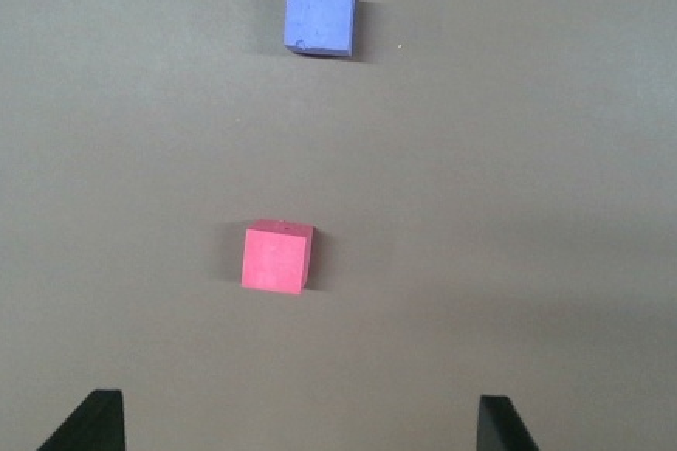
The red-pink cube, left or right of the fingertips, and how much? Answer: 5.1 cm to the left
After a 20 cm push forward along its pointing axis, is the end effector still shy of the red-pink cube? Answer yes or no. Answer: yes
